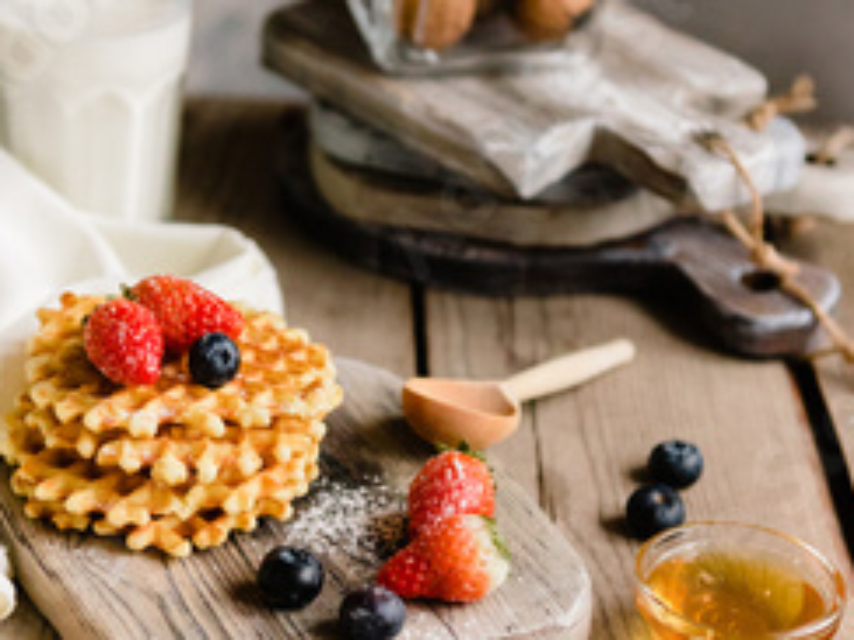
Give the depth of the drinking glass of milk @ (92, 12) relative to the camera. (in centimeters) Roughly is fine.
103 cm.
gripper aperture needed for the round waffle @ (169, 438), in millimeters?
94 mm.
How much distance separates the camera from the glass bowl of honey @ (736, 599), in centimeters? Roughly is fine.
85 cm.
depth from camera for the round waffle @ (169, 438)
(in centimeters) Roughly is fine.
85 cm.
